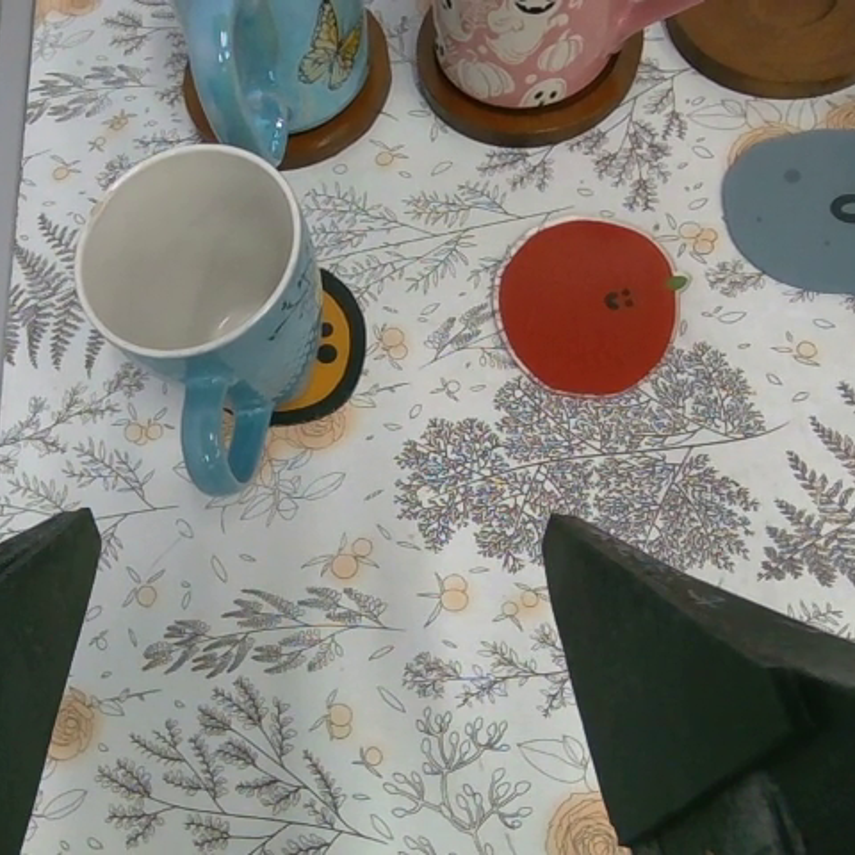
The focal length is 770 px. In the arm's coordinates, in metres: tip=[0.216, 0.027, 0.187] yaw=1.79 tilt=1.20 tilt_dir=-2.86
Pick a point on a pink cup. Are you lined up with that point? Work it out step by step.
Pink cup: at (526, 48)
Going straight down, the gripper lands at: (397, 616)
Offset right in the picture ~ 0.067 m
Offset up in the picture ~ 0.230 m
Picture right, in the arm's axes = (cos(yaw), sin(yaw)) = (cos(1.79), sin(1.79)) = (-0.217, 0.976)
Picture up, in the arm's axes = (-sin(yaw), cos(yaw)) = (-0.976, -0.217)
Move = offset right * picture right + offset up * picture up = 0.067 * (-0.217, 0.976) + 0.230 * (-0.976, -0.217) = (-0.239, 0.015) m
New position = tip + move = (0.216, 0.027) + (-0.239, 0.015) = (-0.023, 0.042) m
Length of the move = sqrt((-0.239)**2 + 0.015**2) = 0.239 m
Lined up (within 0.02 m)? 0.239 >= 0.02, so no
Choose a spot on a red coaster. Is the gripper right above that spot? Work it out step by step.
Red coaster: at (588, 284)
Going straight down, the gripper lands at: (397, 616)
Offset right in the picture ~ 0.091 m
Offset up in the picture ~ 0.145 m
Picture right, in the arm's axes = (cos(yaw), sin(yaw)) = (cos(1.79), sin(1.79)) = (-0.217, 0.976)
Picture up, in the arm's axes = (-sin(yaw), cos(yaw)) = (-0.976, -0.217)
Move = offset right * picture right + offset up * picture up = 0.091 * (-0.217, 0.976) + 0.145 * (-0.976, -0.217) = (-0.161, 0.057) m
New position = tip + move = (0.216, 0.027) + (-0.161, 0.057) = (0.055, 0.084) m
Length of the move = sqrt((-0.161)**2 + 0.057**2) = 0.171 m
Lined up (within 0.02 m)? 0.171 >= 0.02, so no
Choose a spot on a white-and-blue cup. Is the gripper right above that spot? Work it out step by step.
White-and-blue cup: at (200, 285)
Going straight down, the gripper lands at: (397, 616)
Offset right in the picture ~ -0.076 m
Offset up in the picture ~ 0.136 m
Picture right, in the arm's axes = (cos(yaw), sin(yaw)) = (cos(1.79), sin(1.79)) = (-0.217, 0.976)
Picture up, in the arm's axes = (-sin(yaw), cos(yaw)) = (-0.976, -0.217)
Move = offset right * picture right + offset up * picture up = -0.076 * (-0.217, 0.976) + 0.136 * (-0.976, -0.217) = (-0.116, -0.104) m
New position = tip + move = (0.216, 0.027) + (-0.116, -0.104) = (0.100, -0.077) m
Length of the move = sqrt((-0.116)**2 + (-0.104)**2) = 0.156 m
Lined up (within 0.02 m)? 0.156 >= 0.02, so no
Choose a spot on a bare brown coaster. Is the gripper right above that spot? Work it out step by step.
Bare brown coaster: at (782, 48)
Going straight down, the gripper lands at: (397, 616)
Offset right in the picture ~ 0.189 m
Offset up in the picture ~ 0.254 m
Picture right, in the arm's axes = (cos(yaw), sin(yaw)) = (cos(1.79), sin(1.79)) = (-0.217, 0.976)
Picture up, in the arm's axes = (-sin(yaw), cos(yaw)) = (-0.976, -0.217)
Move = offset right * picture right + offset up * picture up = 0.189 * (-0.217, 0.976) + 0.254 * (-0.976, -0.217) = (-0.289, 0.129) m
New position = tip + move = (0.216, 0.027) + (-0.289, 0.129) = (-0.073, 0.156) m
Length of the move = sqrt((-0.289)**2 + 0.129**2) = 0.316 m
Lined up (within 0.02 m)? 0.316 >= 0.02, so no
